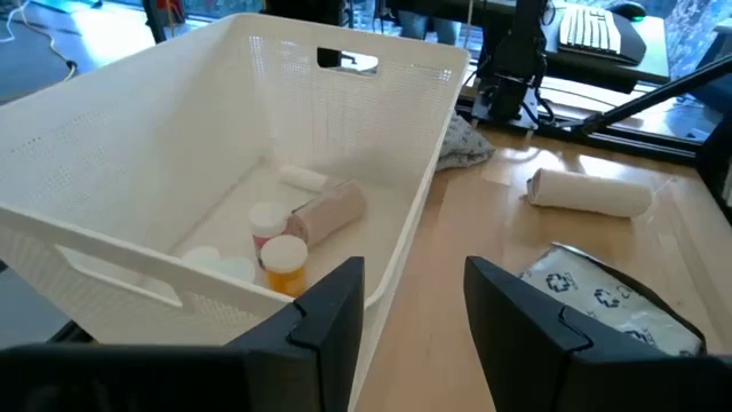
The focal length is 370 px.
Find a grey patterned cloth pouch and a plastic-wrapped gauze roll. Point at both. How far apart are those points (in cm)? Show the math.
Grey patterned cloth pouch: at (596, 290), depth ≈ 38.2 cm
Plastic-wrapped gauze roll: at (563, 189), depth ≈ 54.7 cm
Offset in the image plane ≈ 12.5 cm
Depth offset = 54.7 − 38.2 = 16.5 cm
Distance = √(offset in the image plane² + depth offset²) = √(12.5² + 16.5²) = 20.7 cm
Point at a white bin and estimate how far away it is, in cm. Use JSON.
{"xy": [145, 148], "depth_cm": 37.2}
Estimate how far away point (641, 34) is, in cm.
102.1
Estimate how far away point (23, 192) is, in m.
0.273
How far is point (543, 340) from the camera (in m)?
0.062
